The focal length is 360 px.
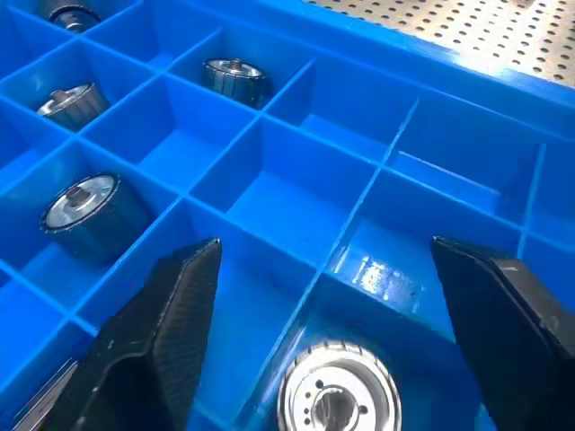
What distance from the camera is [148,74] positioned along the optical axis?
16.9cm

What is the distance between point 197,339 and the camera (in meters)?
0.08

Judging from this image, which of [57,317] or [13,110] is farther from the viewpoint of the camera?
[13,110]

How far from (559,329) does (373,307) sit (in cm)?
6.0

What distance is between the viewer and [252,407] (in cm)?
11.3

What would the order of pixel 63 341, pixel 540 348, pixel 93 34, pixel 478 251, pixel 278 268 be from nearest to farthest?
pixel 540 348 < pixel 478 251 < pixel 63 341 < pixel 278 268 < pixel 93 34

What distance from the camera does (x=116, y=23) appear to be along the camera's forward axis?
19.3cm

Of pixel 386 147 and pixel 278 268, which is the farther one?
pixel 386 147

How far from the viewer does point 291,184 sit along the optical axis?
0.17 meters

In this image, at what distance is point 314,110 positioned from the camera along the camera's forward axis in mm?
197

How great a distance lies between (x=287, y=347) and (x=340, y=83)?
12.8 cm

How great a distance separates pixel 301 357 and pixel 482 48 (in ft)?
0.95

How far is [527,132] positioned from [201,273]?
0.14 m

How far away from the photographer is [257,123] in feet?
0.50

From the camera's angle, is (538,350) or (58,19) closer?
(538,350)

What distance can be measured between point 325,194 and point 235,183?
4.2cm

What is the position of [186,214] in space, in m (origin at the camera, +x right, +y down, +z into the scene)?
(-0.038, -0.001, 0.134)

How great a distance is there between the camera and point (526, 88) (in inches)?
5.44

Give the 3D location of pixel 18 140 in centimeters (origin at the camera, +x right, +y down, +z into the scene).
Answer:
(-13.5, -3.9, 17.5)

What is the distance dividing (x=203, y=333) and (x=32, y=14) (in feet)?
0.74

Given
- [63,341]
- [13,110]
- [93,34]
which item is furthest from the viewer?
[93,34]

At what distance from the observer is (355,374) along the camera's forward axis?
0.11 m

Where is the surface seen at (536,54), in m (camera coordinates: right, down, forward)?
(0.199, -0.130, 0.277)
